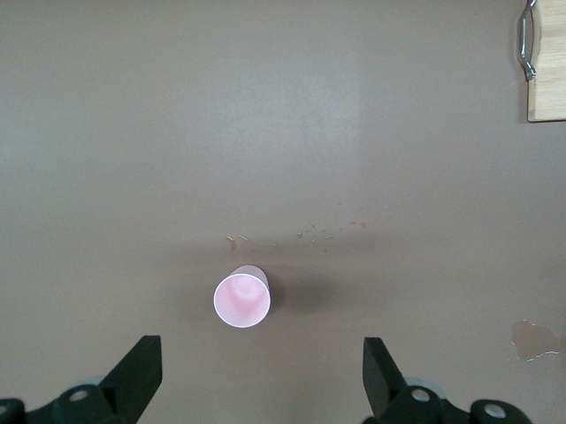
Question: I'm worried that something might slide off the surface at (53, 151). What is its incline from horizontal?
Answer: 0°

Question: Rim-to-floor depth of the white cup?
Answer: 74 mm

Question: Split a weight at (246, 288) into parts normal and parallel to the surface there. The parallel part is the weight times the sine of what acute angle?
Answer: 7°

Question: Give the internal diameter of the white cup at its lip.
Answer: 70 mm

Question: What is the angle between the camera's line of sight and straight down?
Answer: 7°

